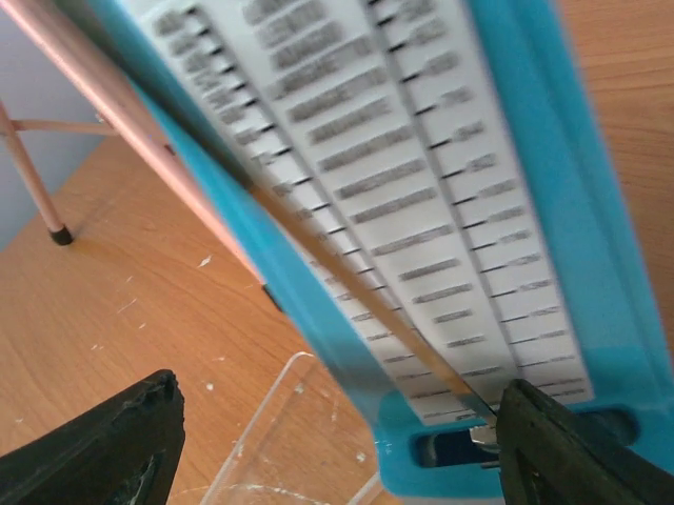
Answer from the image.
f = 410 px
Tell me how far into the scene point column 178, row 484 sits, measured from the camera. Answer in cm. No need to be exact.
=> It's 23 centimeters away.
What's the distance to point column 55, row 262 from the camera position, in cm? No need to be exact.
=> Point column 55, row 262 sits about 47 centimeters away.
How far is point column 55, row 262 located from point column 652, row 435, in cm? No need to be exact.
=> Around 55 centimeters, point to point.
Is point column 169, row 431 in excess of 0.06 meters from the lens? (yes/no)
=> Yes.
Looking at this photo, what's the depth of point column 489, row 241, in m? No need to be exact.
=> Around 0.07 meters.
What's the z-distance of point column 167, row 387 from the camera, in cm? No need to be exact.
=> Around 8 centimeters.
